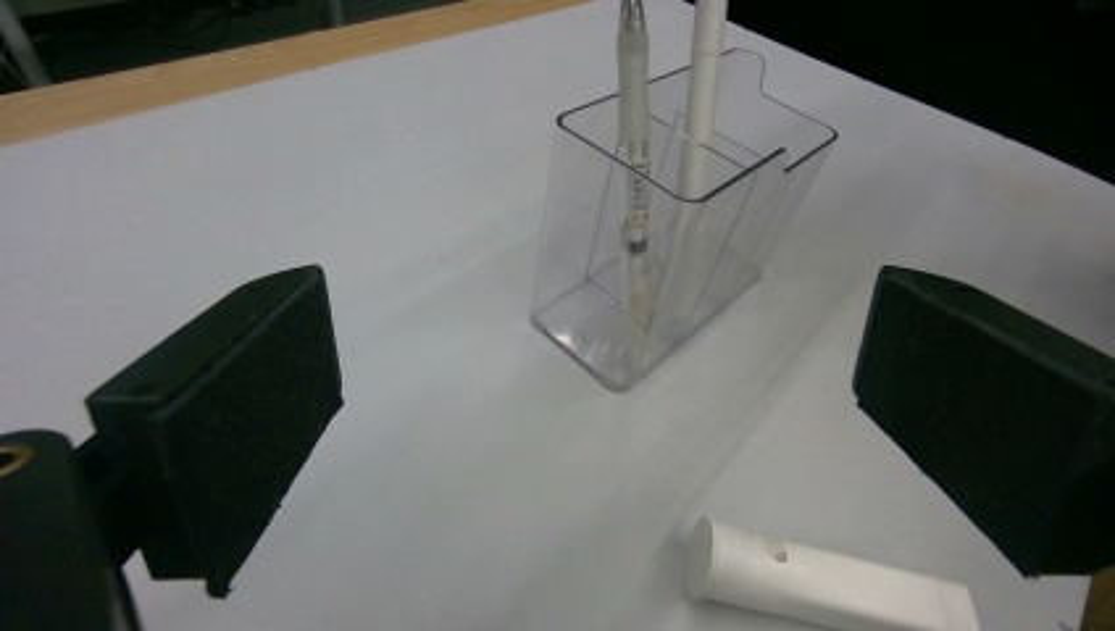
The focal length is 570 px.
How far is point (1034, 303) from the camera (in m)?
0.326
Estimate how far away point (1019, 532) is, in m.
0.068
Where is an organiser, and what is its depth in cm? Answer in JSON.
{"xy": [616, 322], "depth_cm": 22.7}
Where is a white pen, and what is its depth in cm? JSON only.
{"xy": [632, 46], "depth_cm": 20.4}
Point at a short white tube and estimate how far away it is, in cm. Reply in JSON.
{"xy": [769, 574], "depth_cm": 18.0}
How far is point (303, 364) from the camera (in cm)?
7.9
